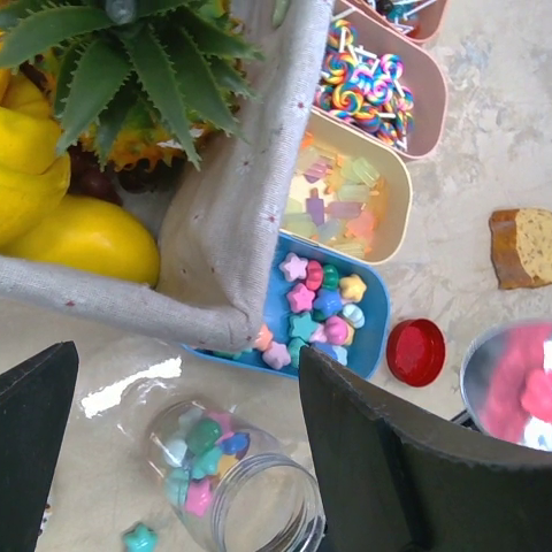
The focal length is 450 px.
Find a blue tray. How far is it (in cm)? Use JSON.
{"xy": [368, 347], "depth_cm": 37.3}
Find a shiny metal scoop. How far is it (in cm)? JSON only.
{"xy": [516, 368], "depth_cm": 19.1}
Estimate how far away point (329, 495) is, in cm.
11.1
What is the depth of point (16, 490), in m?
0.10
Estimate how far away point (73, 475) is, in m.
0.31
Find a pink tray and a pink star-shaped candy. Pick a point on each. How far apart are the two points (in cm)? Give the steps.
Pink tray: at (422, 77), depth ≈ 40.8 cm
Pink star-shaped candy: at (299, 298), depth ≈ 36.2 cm
Difference across the image ≈ 23.5 cm
Depth difference = 40.8 - 36.2 = 4.6 cm
Total distance = sqrt(difference across the image^2 + depth difference^2) = sqrt(23.5^2 + 4.6^2) = 23.9 cm
